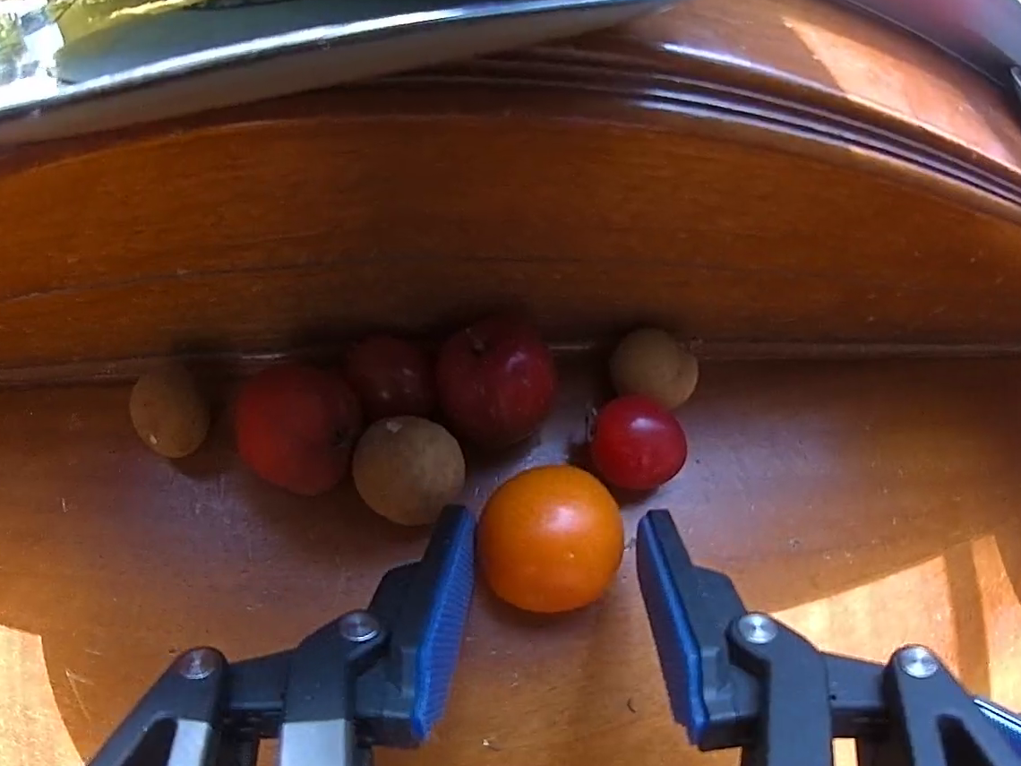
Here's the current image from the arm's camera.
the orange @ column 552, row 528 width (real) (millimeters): 32
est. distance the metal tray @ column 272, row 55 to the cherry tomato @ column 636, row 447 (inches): 4.7
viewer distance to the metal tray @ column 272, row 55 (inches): 1.4
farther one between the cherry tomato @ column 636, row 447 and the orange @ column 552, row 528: cherry tomato
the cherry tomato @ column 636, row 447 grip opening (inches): 1.0
